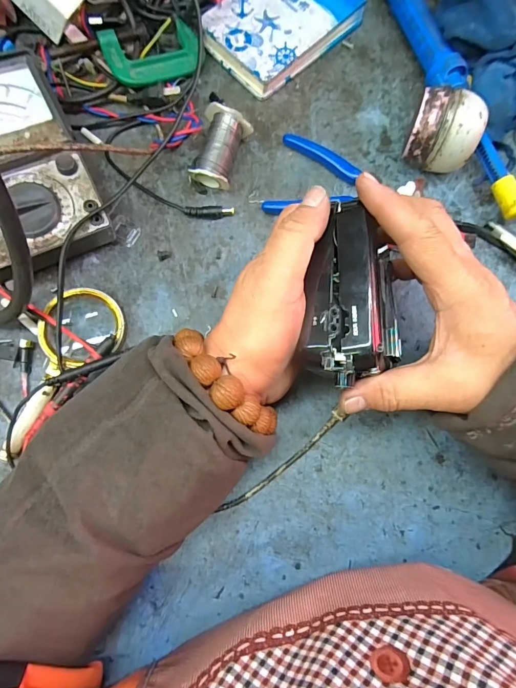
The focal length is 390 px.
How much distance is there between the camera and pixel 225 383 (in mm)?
213

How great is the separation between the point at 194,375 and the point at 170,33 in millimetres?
398

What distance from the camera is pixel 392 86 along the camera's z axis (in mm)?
392

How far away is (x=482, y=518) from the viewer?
302 mm

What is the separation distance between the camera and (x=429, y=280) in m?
0.225

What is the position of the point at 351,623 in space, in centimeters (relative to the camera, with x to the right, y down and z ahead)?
(4.7, 14.1, 19.7)

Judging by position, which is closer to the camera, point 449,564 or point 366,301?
point 366,301

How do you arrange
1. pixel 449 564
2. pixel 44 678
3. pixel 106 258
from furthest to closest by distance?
pixel 106 258
pixel 449 564
pixel 44 678

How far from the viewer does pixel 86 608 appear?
8.60 inches

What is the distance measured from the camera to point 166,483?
0.212 metres

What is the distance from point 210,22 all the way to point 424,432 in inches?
16.83

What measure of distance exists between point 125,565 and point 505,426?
23.2 centimetres

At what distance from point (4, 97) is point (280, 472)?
384mm

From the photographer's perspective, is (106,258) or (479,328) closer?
(479,328)

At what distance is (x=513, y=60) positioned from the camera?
0.361 m

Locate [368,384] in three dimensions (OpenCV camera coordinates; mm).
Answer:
(67, 25, 236)

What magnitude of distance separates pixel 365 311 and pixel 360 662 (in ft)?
0.556

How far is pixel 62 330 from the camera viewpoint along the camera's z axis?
0.315m

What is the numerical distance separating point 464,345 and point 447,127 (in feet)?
0.659

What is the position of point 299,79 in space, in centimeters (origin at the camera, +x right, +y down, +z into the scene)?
(4.2, -26.8, 39.6)

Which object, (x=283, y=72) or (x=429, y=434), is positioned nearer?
(x=429, y=434)

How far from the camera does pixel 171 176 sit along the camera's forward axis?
0.374m

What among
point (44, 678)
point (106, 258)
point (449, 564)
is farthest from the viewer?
point (106, 258)
